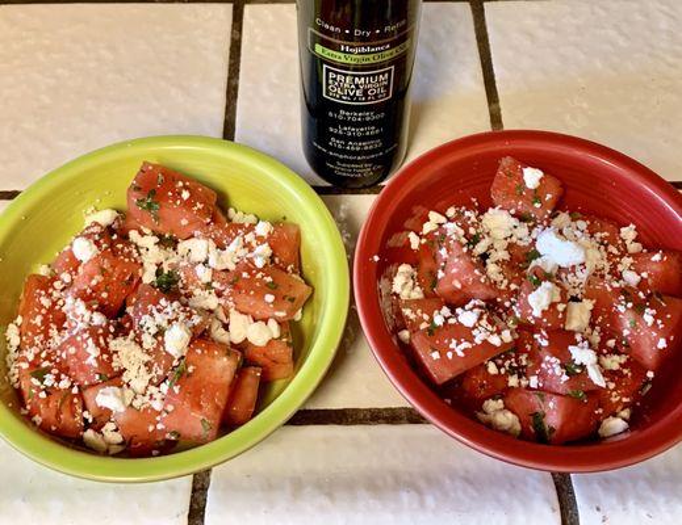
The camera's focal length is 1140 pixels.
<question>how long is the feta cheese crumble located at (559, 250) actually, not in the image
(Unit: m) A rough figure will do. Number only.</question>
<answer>0.03</answer>
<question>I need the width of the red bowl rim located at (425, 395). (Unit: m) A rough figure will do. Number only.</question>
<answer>0.16</answer>
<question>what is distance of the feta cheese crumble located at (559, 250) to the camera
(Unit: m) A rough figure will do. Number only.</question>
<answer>0.59</answer>
